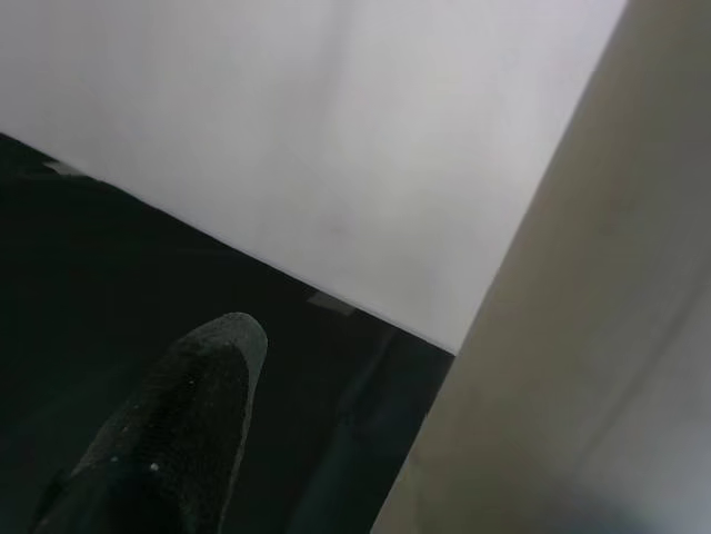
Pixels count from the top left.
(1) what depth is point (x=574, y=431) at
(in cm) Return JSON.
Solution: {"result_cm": 6.3}
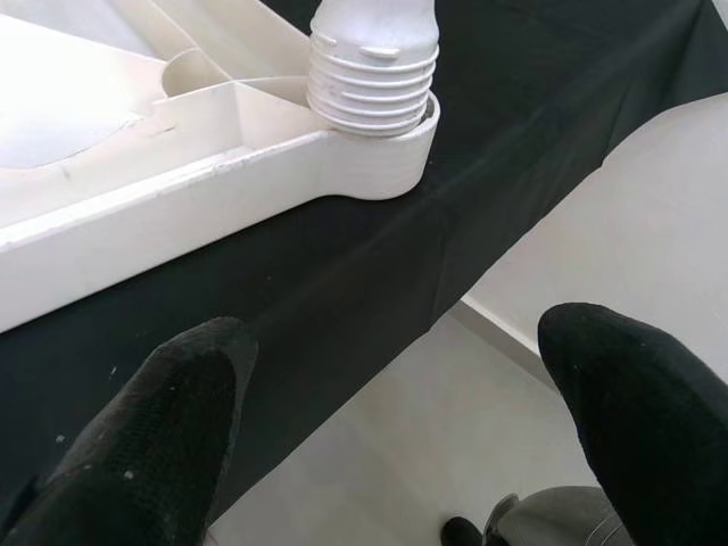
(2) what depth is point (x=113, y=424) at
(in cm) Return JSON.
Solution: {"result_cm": 6.2}
